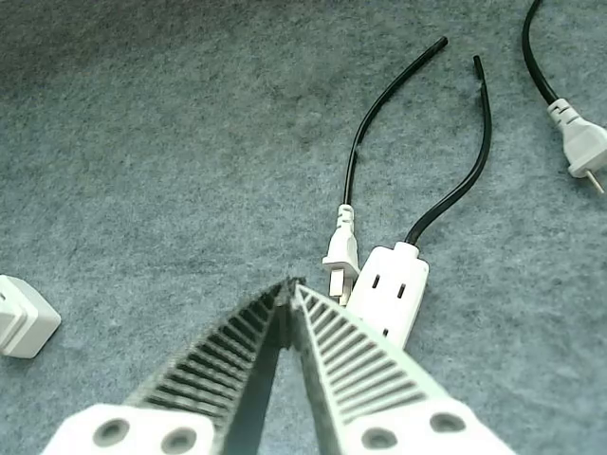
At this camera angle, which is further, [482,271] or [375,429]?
[482,271]

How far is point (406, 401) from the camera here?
82 mm

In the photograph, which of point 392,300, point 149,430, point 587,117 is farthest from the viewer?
point 587,117

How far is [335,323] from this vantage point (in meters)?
0.109

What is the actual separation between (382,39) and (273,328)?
8.80 inches

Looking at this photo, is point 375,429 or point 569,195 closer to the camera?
point 375,429

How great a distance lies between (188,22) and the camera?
33.0 cm

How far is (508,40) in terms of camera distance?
249mm

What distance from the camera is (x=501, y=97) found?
236mm

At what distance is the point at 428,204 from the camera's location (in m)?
0.223

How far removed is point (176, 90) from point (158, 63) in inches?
1.39

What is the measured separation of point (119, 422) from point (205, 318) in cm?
15.9

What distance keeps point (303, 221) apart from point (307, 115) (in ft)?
0.236

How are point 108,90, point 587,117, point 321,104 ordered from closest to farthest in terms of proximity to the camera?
point 587,117
point 321,104
point 108,90

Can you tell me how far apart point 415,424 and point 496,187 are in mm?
171

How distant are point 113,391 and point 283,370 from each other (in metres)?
0.095

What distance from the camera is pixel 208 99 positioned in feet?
0.963

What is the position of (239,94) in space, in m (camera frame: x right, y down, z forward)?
(-0.042, -0.089, 0.288)

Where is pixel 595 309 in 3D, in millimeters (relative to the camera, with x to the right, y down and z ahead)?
(126, 35, 185)

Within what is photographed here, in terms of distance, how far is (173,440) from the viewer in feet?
0.240

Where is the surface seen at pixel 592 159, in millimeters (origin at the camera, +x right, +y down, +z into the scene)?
(132, -31, 196)

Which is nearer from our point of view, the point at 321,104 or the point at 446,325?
the point at 446,325

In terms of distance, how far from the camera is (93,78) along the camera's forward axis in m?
0.334
